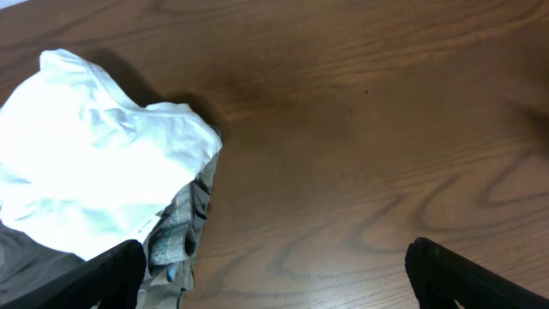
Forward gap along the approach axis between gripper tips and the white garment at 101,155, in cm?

The approach depth from the fingertips to the white garment at 101,155 is about 20.8cm.

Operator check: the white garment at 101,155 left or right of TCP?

Relative to the gripper, the white garment at 101,155 is on the left.

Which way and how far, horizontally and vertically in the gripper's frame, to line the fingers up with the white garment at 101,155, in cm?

To center the white garment at 101,155 on the tool axis, the gripper moves 19.7cm to the left and 6.6cm down.

